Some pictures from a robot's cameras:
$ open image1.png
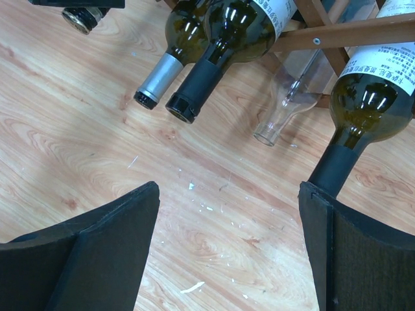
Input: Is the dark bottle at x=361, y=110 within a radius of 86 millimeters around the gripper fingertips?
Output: no
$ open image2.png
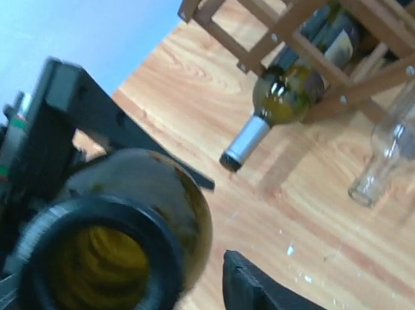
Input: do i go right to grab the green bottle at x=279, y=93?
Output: yes
